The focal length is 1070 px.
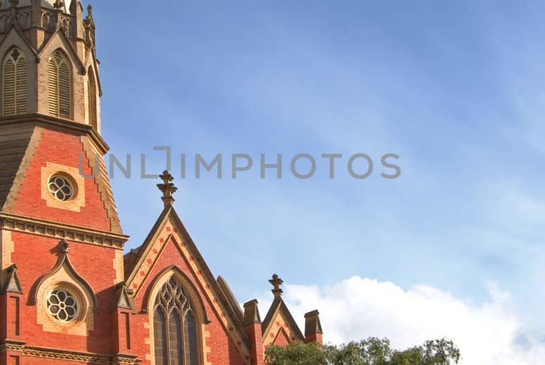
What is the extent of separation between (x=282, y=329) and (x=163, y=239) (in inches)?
275

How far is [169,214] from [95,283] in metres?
5.16

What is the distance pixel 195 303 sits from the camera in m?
44.2

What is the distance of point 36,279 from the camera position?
39.6m

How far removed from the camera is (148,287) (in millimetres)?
42909

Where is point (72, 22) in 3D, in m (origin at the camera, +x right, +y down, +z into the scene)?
(-8.55, -6.86, 45.28)

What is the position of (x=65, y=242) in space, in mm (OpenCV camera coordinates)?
(-7946, 2312, 40774)

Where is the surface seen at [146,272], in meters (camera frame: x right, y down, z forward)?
(-5.10, 3.66, 43.15)

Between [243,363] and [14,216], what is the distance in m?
11.6

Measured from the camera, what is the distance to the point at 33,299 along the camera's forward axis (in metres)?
39.0

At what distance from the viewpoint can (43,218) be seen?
40.9 meters

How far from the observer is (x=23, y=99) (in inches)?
1700

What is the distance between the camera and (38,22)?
145 ft

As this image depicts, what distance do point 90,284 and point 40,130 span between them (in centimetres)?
668

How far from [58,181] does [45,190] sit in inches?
33.8

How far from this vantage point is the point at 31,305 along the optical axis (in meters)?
38.9

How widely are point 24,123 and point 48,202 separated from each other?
361 centimetres

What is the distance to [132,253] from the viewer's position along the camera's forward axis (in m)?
44.2
